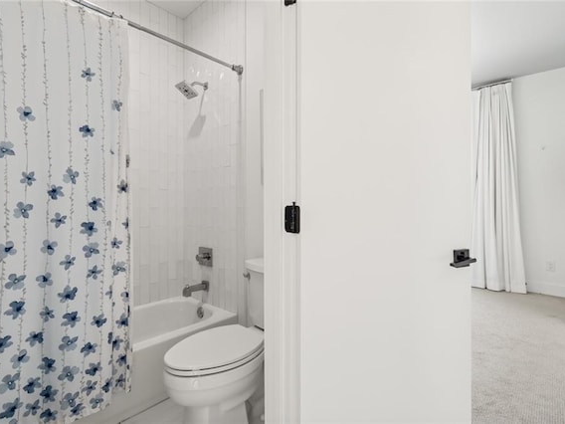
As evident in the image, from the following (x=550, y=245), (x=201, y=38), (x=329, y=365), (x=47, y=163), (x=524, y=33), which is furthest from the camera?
(x=550, y=245)

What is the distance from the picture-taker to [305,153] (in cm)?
92

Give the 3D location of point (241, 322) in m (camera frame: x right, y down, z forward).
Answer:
(-0.27, 0.73, 2.18)

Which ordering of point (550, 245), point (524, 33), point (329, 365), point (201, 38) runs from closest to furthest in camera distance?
point (329, 365)
point (201, 38)
point (524, 33)
point (550, 245)

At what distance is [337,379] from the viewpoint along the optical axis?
98 cm

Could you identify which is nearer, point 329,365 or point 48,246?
point 329,365

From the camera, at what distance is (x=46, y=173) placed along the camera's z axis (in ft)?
4.31

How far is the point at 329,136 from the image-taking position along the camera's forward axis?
3.13ft

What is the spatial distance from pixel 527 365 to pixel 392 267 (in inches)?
72.0

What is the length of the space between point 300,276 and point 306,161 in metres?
0.32

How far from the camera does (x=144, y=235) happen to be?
2.43 meters

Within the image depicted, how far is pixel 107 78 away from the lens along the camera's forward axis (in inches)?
58.2

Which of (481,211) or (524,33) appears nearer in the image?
(524,33)

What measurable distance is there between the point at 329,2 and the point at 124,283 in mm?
1407

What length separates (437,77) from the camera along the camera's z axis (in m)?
1.13

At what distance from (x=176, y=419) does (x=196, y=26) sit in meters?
2.64

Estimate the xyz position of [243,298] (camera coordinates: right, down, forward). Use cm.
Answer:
(-26, 57, 217)

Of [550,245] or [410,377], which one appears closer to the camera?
[410,377]

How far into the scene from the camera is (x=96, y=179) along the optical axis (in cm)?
144

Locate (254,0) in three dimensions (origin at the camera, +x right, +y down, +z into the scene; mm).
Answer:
(-181, -1364, 2129)

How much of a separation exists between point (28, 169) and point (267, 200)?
0.97m

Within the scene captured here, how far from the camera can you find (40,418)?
1.34 m

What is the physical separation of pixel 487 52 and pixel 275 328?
3762mm
